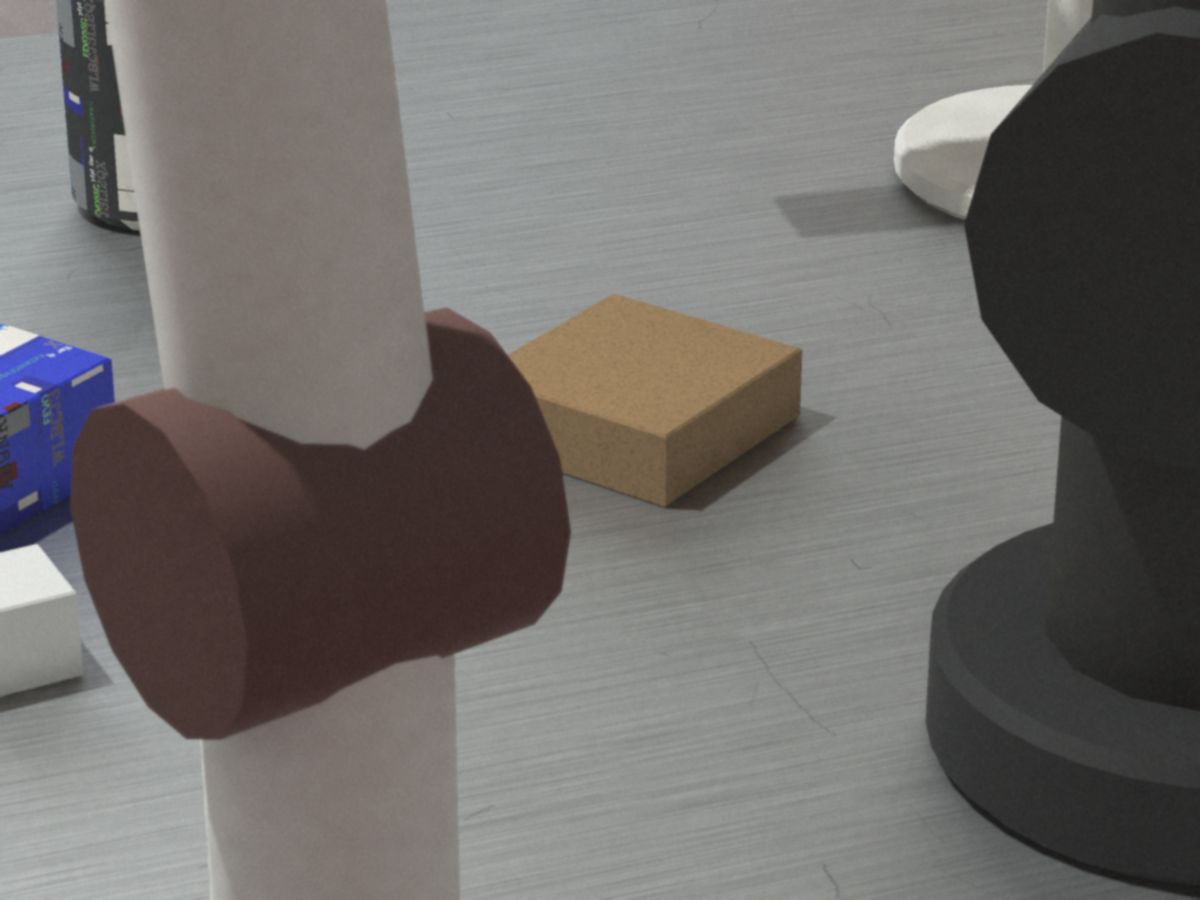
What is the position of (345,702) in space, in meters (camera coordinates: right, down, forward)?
(-0.046, 0.046, 0.579)

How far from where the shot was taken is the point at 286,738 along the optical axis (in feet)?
1.91

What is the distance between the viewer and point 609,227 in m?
1.16

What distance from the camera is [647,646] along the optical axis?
2.942 ft

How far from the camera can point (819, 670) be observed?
2.904 feet

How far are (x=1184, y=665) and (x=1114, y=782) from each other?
3.6cm

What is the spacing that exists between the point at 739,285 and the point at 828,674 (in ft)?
0.86

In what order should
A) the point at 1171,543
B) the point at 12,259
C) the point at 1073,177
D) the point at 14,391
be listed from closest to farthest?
the point at 1073,177
the point at 1171,543
the point at 14,391
the point at 12,259

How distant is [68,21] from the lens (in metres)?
1.13

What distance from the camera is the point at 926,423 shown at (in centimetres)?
102.2

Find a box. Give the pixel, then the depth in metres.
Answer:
(657, 395), 0.983 metres

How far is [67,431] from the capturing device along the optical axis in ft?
3.17

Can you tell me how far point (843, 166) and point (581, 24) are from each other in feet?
0.62

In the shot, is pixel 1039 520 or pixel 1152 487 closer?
pixel 1152 487

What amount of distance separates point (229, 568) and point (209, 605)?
0.01 metres

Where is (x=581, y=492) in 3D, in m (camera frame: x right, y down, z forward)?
(-0.006, 0.013, 0.979)

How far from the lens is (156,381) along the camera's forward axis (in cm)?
104.8

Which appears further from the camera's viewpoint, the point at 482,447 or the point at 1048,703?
the point at 1048,703
